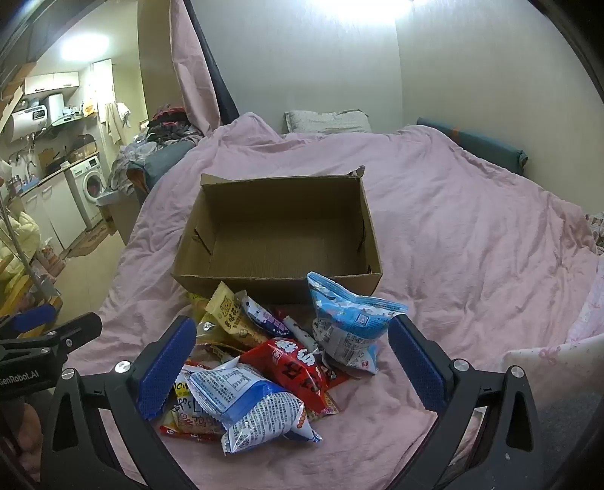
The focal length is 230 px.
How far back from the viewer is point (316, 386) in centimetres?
18.8

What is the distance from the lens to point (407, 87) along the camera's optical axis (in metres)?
1.332

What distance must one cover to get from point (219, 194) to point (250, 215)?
2.97 inches

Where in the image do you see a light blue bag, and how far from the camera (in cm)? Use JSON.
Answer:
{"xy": [351, 324], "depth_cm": 21.4}

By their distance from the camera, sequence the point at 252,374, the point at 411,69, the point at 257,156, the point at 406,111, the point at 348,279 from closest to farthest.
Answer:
the point at 252,374, the point at 348,279, the point at 257,156, the point at 411,69, the point at 406,111

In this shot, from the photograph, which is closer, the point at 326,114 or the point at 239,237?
the point at 239,237

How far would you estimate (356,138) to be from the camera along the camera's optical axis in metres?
1.056

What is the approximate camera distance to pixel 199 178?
0.706m

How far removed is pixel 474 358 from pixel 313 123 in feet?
5.380

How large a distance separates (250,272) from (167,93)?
1.601 meters

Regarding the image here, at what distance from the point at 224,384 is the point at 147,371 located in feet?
0.427

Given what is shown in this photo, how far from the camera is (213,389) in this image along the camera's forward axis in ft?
0.538

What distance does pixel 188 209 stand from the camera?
605 mm

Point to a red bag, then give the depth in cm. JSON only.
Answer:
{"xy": [295, 369], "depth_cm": 19.8}

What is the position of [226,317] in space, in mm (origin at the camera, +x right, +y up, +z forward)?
(-76, -77, 250)

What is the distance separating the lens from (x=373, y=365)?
0.234 meters

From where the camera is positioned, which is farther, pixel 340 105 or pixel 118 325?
pixel 340 105

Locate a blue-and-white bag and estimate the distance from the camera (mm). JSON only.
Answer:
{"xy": [249, 407], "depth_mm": 157}

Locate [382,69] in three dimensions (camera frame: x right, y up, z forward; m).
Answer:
(0.710, 1.440, 1.330)

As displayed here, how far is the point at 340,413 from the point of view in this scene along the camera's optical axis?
19.7 centimetres
